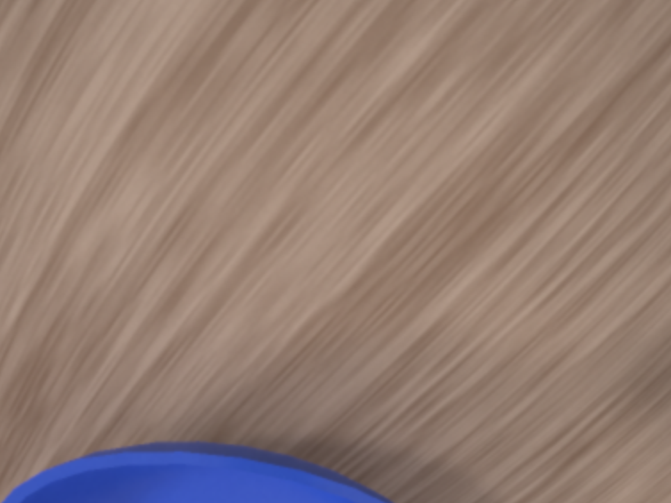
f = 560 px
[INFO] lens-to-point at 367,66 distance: 9.3 cm
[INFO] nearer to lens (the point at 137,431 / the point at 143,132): The point at 143,132
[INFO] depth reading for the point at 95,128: 9.6 cm
